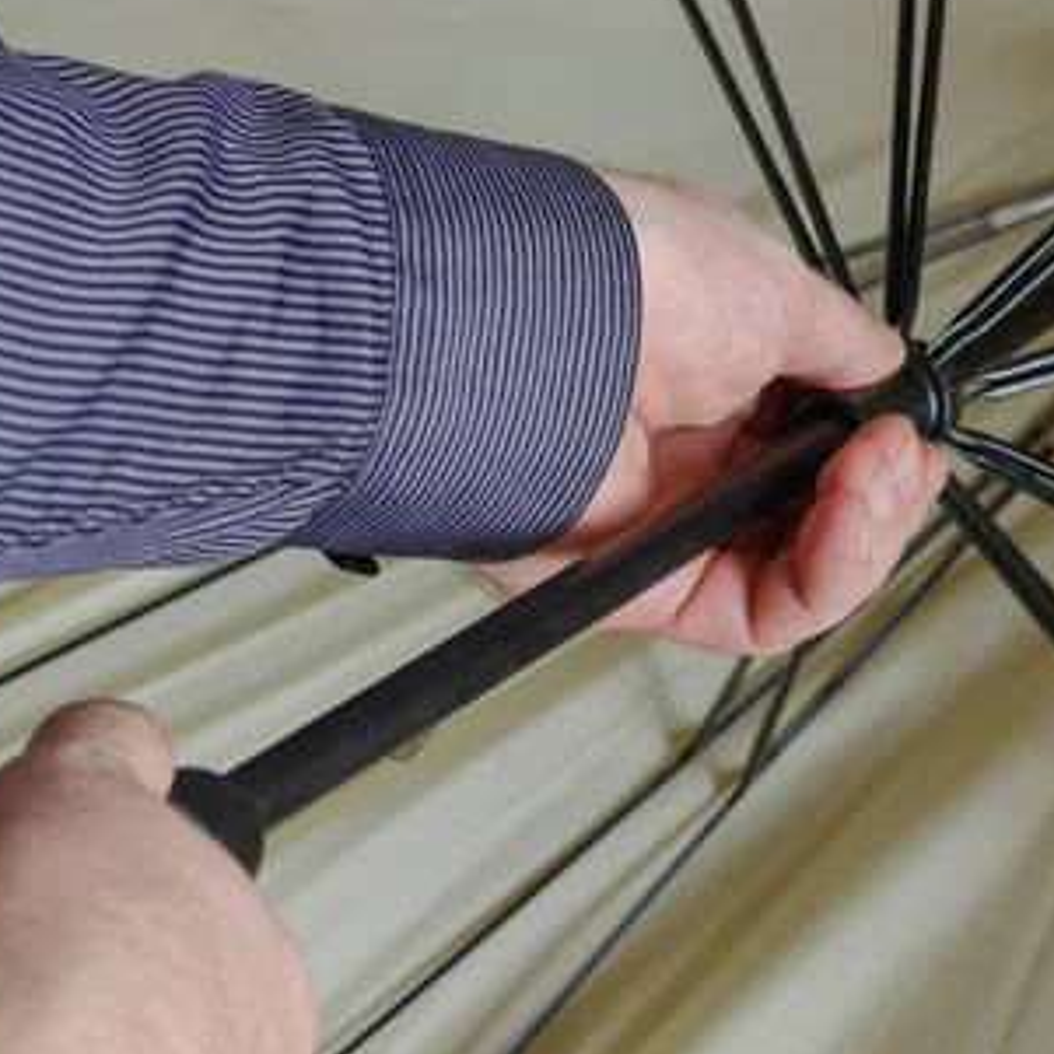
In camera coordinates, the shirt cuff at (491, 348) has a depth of 62 cm.
